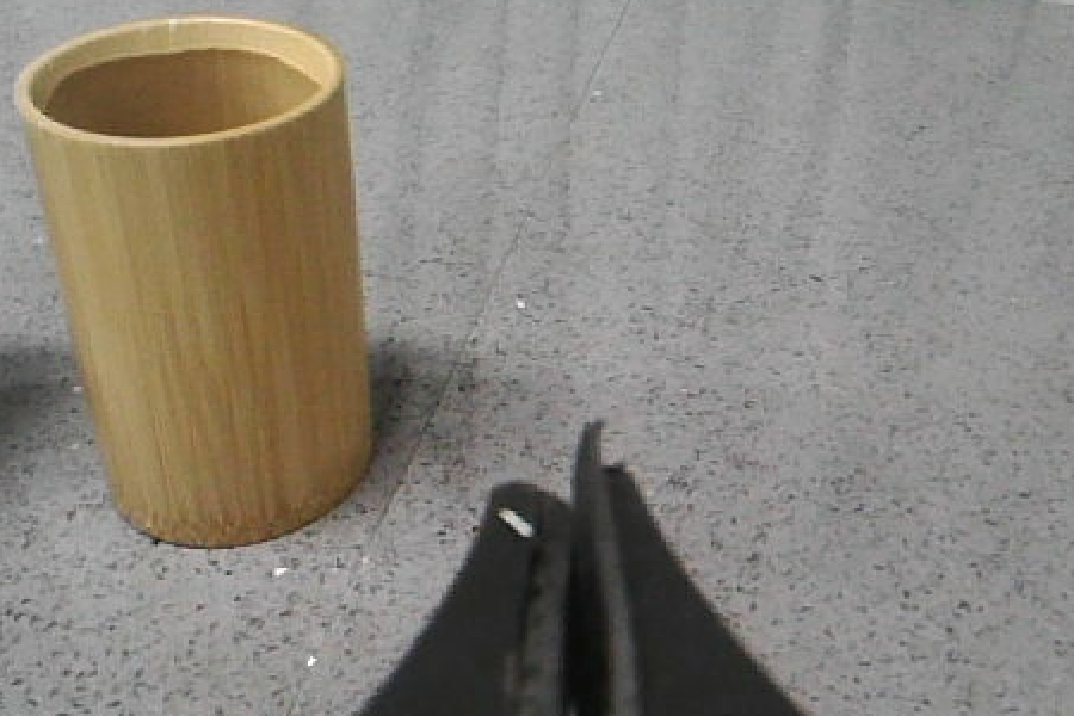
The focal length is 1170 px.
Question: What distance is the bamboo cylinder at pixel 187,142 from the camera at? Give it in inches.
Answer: About 10.8 inches

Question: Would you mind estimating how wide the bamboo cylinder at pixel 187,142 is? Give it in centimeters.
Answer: About 7.6 centimeters

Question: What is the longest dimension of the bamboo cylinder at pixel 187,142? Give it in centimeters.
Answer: About 15.1 centimeters

